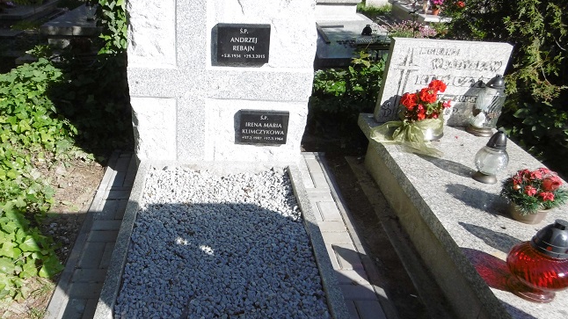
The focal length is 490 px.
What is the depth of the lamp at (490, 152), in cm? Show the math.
Endpoints: (506, 134), (474, 179)
Physical size ≈ 26.6 cm
Apparent size = sqrt((506 - 474)^2 + (179 - 134)^2) = 55 px
Distance = focal length * physical size / apparent size = 490 * 26.6 / 55 = 237.0 cm
